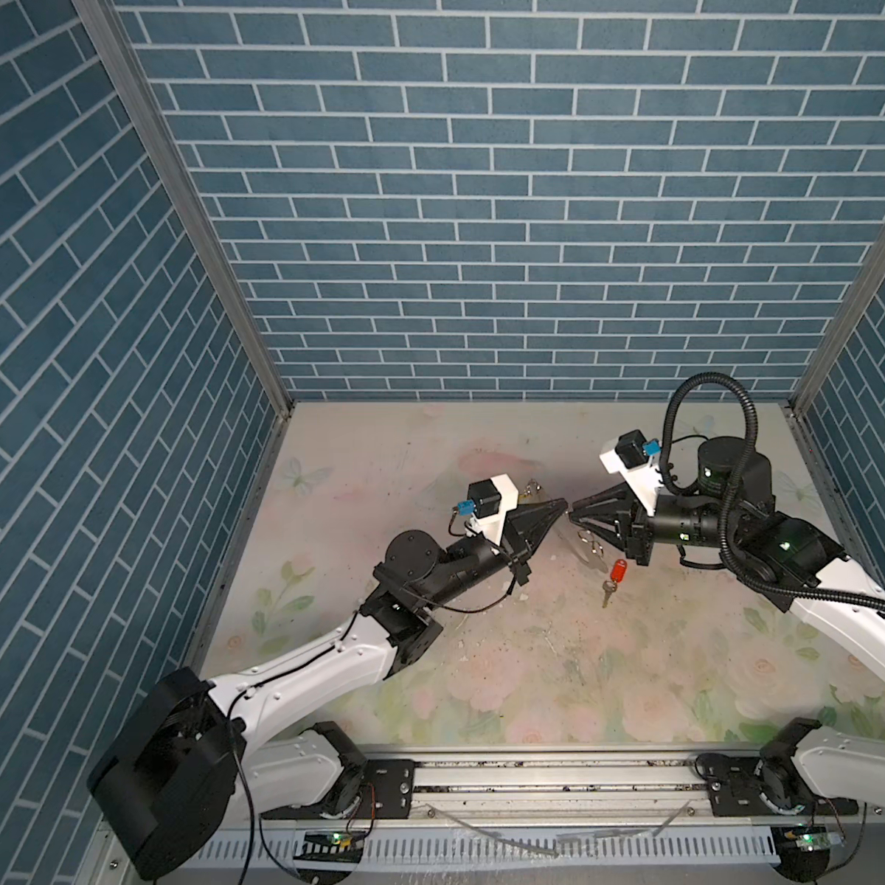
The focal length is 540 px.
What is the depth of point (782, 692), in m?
0.84
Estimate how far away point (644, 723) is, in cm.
81.5
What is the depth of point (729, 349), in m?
1.17
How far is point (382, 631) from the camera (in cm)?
58.5
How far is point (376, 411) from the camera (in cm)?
122.0
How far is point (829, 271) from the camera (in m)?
1.02
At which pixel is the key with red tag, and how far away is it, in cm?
(617, 574), 96.6 cm
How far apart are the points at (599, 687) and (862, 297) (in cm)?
87.9
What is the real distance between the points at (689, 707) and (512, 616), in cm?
30.9
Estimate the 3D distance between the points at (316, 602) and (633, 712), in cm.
54.8
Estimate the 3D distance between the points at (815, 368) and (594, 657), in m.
0.79
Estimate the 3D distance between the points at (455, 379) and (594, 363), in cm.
31.3
